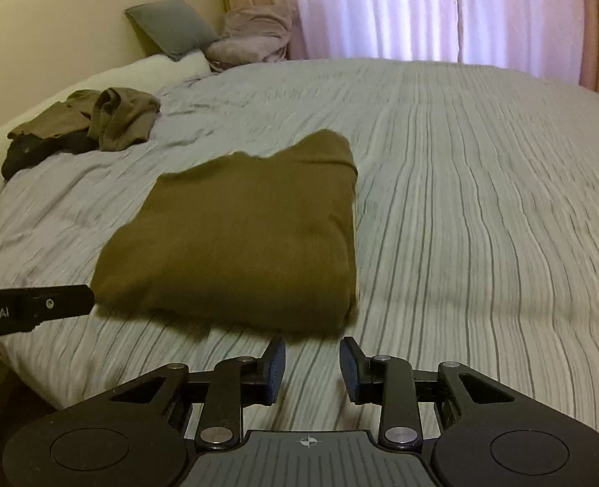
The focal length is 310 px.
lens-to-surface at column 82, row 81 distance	0.954 metres
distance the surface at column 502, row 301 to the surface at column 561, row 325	0.062 metres
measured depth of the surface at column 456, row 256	0.273 metres
